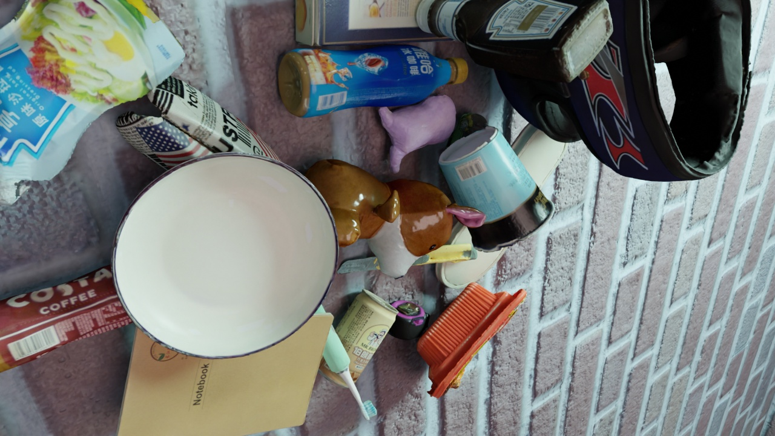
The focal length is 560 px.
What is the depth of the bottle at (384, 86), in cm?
58.5
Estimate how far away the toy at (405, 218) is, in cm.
61.6
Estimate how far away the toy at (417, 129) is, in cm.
65.8
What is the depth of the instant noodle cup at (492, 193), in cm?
66.2
